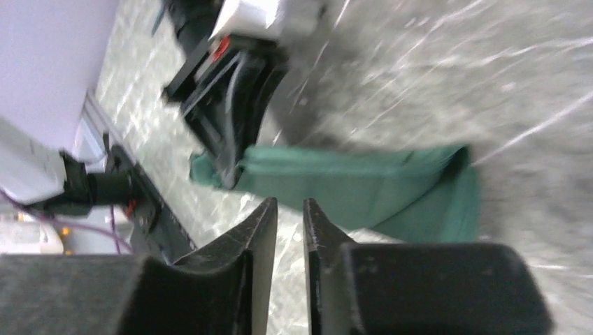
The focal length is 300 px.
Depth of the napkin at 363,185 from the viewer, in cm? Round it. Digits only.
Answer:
25
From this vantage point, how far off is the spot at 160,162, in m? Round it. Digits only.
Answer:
0.49
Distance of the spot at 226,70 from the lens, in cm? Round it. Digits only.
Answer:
23
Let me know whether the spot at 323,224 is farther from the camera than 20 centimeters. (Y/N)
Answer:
N
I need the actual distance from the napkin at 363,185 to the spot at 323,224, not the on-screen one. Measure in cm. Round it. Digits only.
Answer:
16
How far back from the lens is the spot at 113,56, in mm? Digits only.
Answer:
598
